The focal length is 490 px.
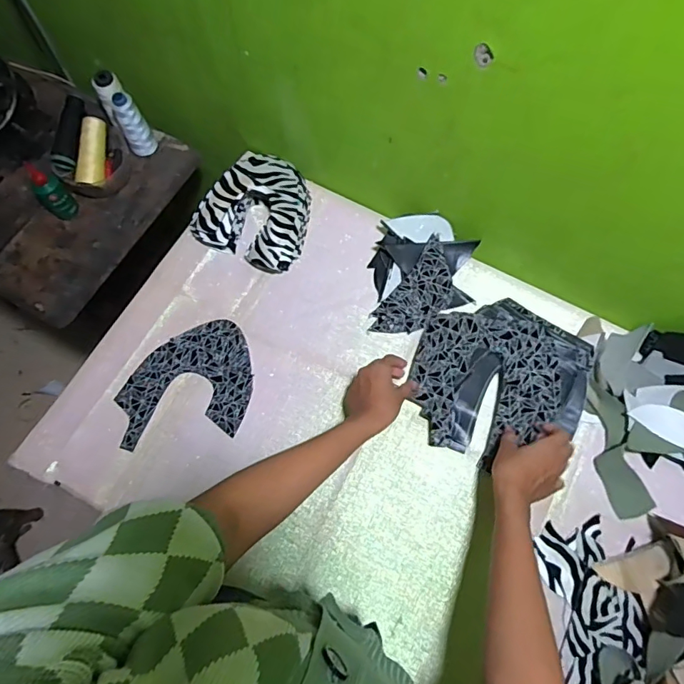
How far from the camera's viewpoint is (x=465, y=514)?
0.671 m

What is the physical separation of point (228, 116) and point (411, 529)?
71.6 cm

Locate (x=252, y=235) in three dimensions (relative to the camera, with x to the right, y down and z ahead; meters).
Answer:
(-0.150, -0.179, 0.821)

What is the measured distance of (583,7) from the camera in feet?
1.406

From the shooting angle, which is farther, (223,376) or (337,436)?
(223,376)

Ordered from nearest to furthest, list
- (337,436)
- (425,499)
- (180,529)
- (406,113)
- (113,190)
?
(180,529)
(337,436)
(406,113)
(425,499)
(113,190)

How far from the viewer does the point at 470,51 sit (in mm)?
498

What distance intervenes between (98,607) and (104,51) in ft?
3.101

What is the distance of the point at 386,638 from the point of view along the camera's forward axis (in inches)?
24.69

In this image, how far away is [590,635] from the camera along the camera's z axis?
613 millimetres

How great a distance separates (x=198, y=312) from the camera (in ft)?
2.572

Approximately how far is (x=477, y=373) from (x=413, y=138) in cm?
33.4

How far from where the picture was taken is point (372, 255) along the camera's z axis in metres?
0.803

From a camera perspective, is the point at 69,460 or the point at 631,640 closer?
the point at 631,640

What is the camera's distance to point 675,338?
2.237 feet

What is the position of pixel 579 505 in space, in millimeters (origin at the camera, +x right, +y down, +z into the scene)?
(327, 226, 675)

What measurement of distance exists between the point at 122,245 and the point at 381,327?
0.473 metres

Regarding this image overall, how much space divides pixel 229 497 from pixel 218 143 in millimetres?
680

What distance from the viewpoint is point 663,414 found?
679 millimetres

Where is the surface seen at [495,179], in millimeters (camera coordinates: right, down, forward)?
(205, -217, 654)

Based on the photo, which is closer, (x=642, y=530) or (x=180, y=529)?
(x=180, y=529)

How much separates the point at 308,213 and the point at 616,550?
26.40 inches

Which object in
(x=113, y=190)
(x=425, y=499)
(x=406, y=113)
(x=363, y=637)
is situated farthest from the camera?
(x=113, y=190)
